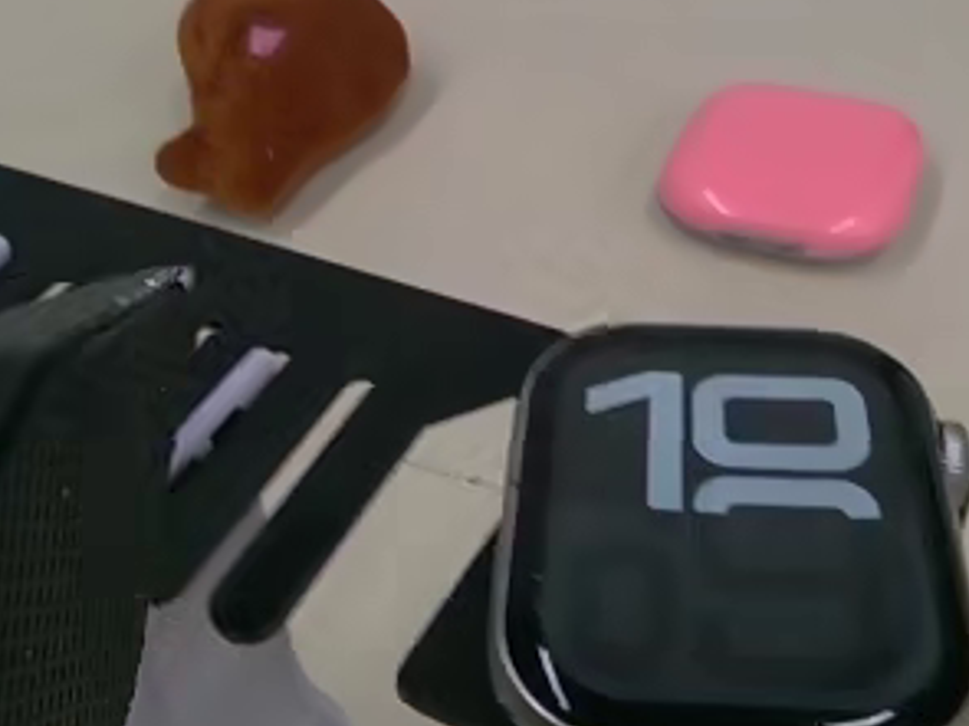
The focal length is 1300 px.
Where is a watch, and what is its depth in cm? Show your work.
Position in the image: (734, 586)
Edges: (499, 548), (965, 572)
Span in the image = √((965 − 499)² + (572 − 548)²) = 467 px
Actual span ≈ 3.6 cm
Depth = focal length × actual span / span in the image = 1300 × 3.6 / 467 = 10.0 cm
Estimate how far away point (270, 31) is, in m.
0.451
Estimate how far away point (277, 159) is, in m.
0.429
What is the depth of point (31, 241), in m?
0.158
